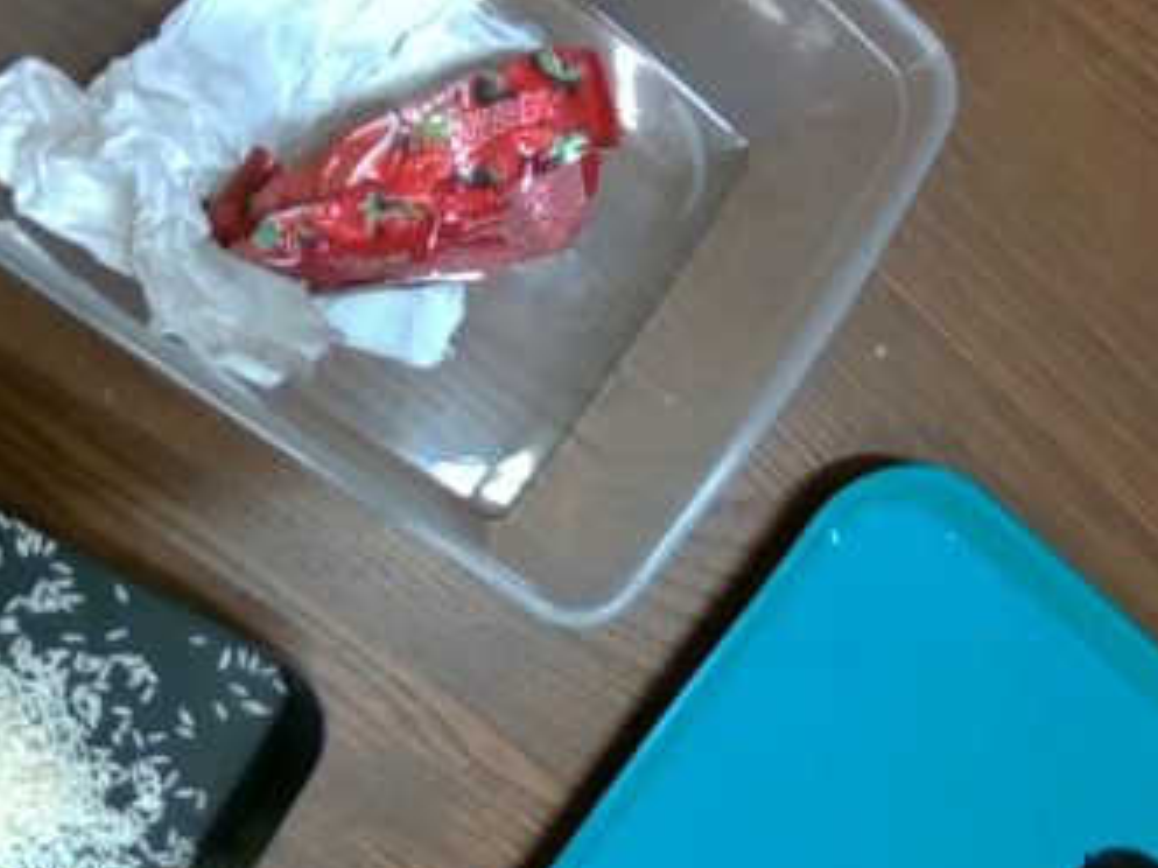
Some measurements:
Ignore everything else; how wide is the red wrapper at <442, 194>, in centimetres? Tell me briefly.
Width-wise, the red wrapper at <442, 194> comes in at 5 centimetres.
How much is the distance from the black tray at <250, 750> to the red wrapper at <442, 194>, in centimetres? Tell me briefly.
The black tray at <250, 750> and the red wrapper at <442, 194> are 19 centimetres apart.
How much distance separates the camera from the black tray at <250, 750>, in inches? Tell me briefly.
The estimated depth of the black tray at <250, 750> from the camera is 15 inches.
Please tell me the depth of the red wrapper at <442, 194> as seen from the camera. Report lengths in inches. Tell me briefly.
The depth of the red wrapper at <442, 194> is 12 inches.
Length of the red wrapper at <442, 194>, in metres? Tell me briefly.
At its longest, the red wrapper at <442, 194> measures roughly 0.11 metres.
